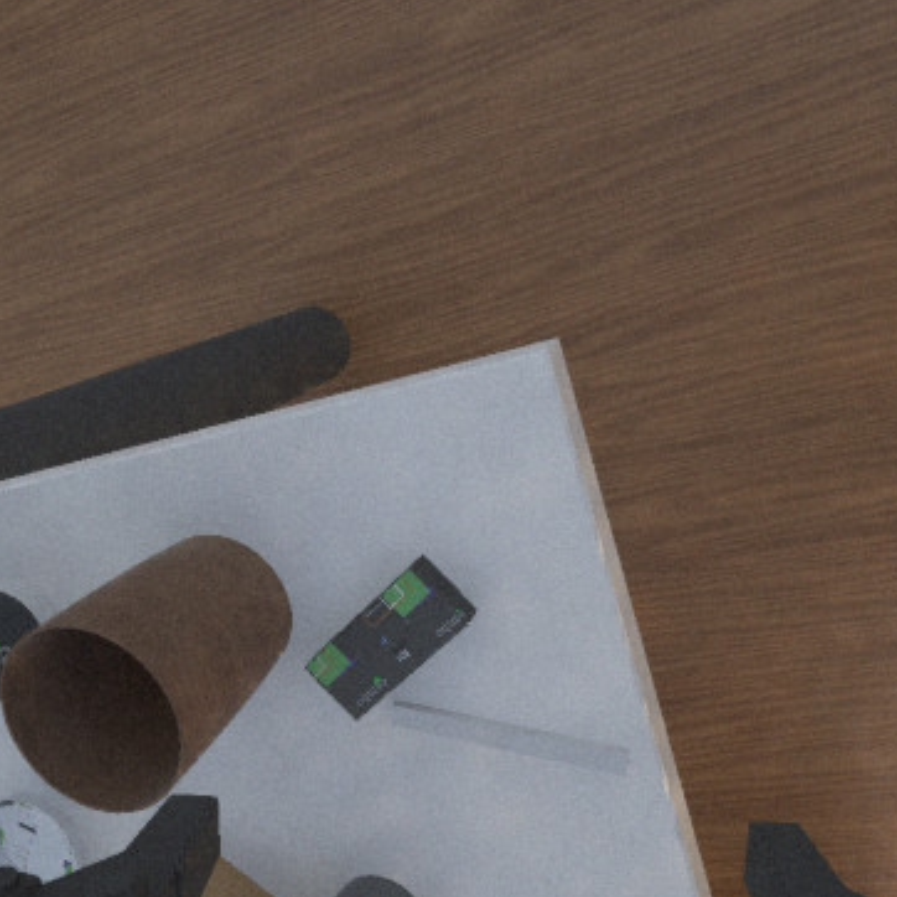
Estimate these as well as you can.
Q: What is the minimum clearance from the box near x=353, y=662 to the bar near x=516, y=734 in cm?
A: 0.7 cm
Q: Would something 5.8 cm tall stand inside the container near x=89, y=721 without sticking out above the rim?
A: yes
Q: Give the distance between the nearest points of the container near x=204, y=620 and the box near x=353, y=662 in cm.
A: 1.4 cm
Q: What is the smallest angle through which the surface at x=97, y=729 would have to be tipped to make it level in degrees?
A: 89 degrees
